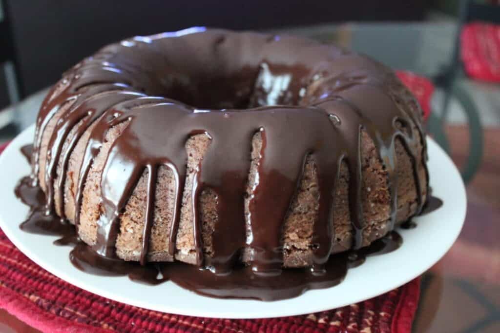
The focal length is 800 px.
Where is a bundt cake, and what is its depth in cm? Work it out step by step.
Pixel: (230, 150)
Edge pixels: (35, 145), (425, 153)
Span in pixels = √((425 - 35)² + (153 - 145)²) = 390 px
True span ≈ 24.5 cm
Distance from the camera = focal length · true span / span in pixels = 800 · 24.5 / 390 = 50.3 cm
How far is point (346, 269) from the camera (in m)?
0.498
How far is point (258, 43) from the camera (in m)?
0.661
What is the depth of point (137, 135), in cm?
48.6
